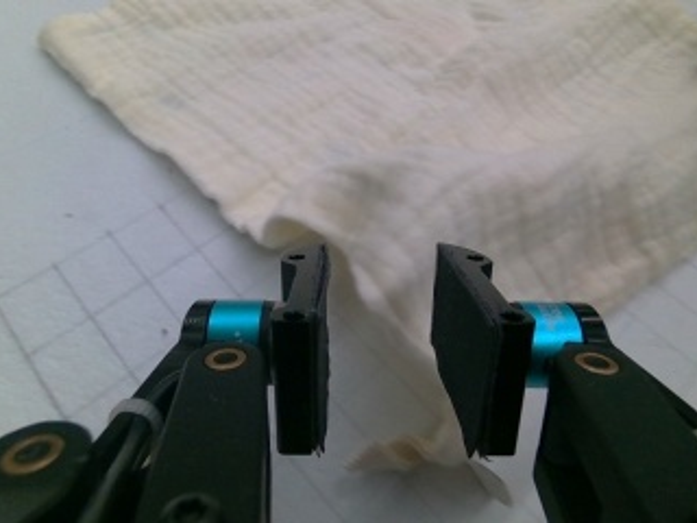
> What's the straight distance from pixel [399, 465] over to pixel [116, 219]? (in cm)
12.4 centimetres
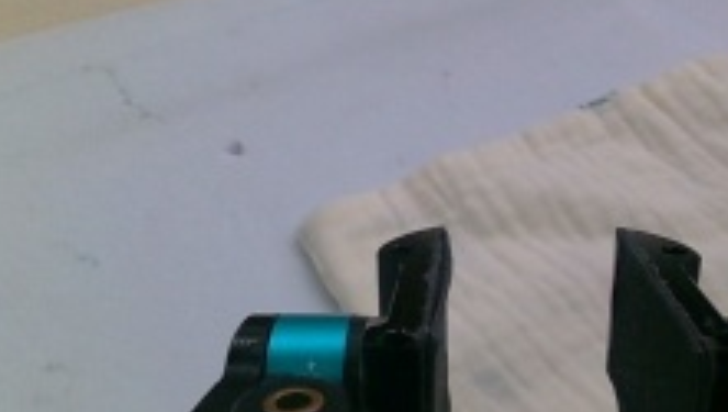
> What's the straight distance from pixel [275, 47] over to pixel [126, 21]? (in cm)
5.9 centimetres
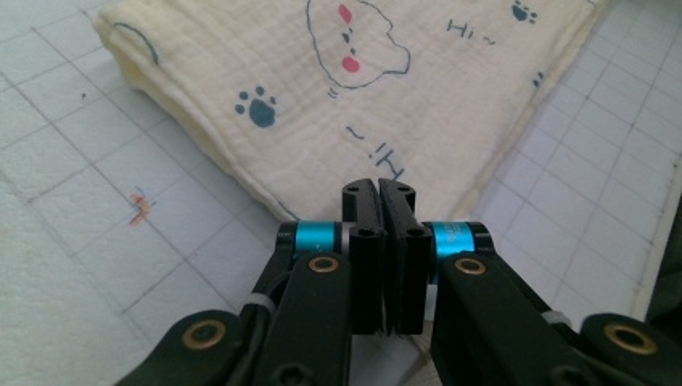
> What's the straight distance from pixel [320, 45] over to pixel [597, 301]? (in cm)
13.8 centimetres
